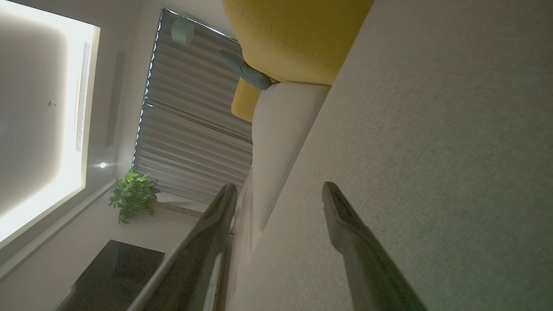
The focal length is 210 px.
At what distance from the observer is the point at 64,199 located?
286.7 cm

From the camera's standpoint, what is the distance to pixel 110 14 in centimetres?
252.2

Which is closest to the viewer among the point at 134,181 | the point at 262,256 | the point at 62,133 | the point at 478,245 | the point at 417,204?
the point at 478,245

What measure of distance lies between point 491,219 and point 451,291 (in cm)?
5.0

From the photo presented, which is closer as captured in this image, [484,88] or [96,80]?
[484,88]

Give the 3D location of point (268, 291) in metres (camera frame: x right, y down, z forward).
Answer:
(-0.013, 0.202, 0.360)

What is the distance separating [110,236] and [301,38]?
359.3 centimetres

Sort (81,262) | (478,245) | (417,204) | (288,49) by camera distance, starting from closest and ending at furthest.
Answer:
(478,245)
(417,204)
(288,49)
(81,262)

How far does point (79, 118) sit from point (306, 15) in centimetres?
369.6

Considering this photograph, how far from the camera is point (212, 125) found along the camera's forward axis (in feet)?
12.540

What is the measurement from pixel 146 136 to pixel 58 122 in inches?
50.34

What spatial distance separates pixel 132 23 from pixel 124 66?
0.629 m

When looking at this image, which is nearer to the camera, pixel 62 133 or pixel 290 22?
pixel 290 22

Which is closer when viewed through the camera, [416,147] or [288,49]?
[416,147]

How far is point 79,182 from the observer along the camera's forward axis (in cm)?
317.4

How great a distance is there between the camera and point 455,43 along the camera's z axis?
170 mm

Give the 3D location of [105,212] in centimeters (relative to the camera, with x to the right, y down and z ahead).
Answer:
(-265.2, 61.8, 322.9)

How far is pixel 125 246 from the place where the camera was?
278.3 centimetres

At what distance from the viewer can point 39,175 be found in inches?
101.05

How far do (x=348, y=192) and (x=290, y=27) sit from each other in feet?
1.423

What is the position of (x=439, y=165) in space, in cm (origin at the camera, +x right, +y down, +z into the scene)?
(12.1, -0.6, 15.5)

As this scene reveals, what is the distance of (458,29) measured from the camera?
171 millimetres

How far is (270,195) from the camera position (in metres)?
0.736
